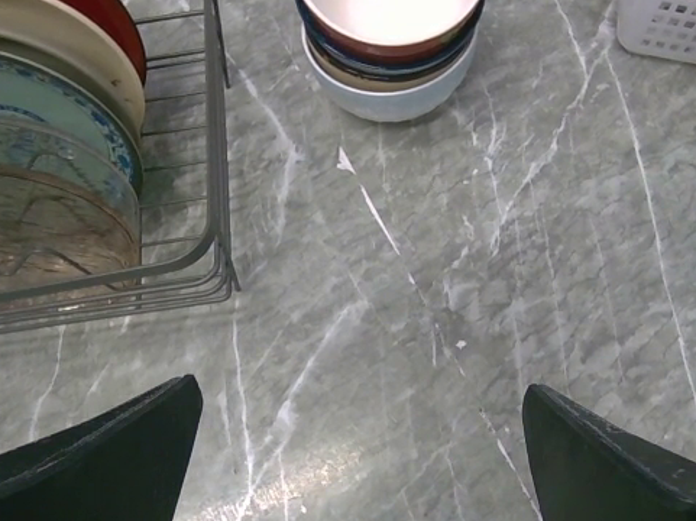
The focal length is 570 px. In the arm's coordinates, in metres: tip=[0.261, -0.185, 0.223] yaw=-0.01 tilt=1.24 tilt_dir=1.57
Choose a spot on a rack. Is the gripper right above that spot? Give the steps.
Rack: pixel (191, 207)
Where the gripper would land: (386, 478)
Gap right in the picture: about -0.144 m
Gap up in the picture: about 0.191 m
Picture right, in the arm's axes = (cos(yaw), sin(yaw)) = (cos(-0.01), sin(-0.01)) = (1.000, -0.010)
Picture up, in the arm's axes = (-sin(yaw), cos(yaw)) = (0.010, 1.000)
Move = gap right * picture right + gap up * picture up = -0.144 * (1.000, -0.010) + 0.191 * (0.010, 1.000) = (-0.142, 0.192) m
Goal = tip + move = (0.261, -0.185) + (-0.142, 0.192) = (0.119, 0.007) m
Length of the move = sqrt((-0.142)^2 + 0.192^2) = 0.239 m
Lined up (within 0.02 m)? 0.239 >= 0.02, so no
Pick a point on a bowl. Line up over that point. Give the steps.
Bowl: pixel (398, 106)
Where the gripper would land: (386, 478)
Gap right in the picture: about 0.009 m
Gap up in the picture: about 0.231 m
Picture right, in the arm's axes = (cos(yaw), sin(yaw)) = (cos(-0.01), sin(-0.01)) = (1.000, -0.010)
Picture up, in the arm's axes = (-sin(yaw), cos(yaw)) = (0.010, 1.000)
Move = gap right * picture right + gap up * picture up = 0.009 * (1.000, -0.010) + 0.231 * (0.010, 1.000) = (0.011, 0.231) m
Goal = tip + move = (0.261, -0.185) + (0.011, 0.231) = (0.272, 0.046) m
Length of the move = sqrt(0.011^2 + 0.231^2) = 0.231 m
Lined up already (within 0.02 m)? 0.231 >= 0.02, so no
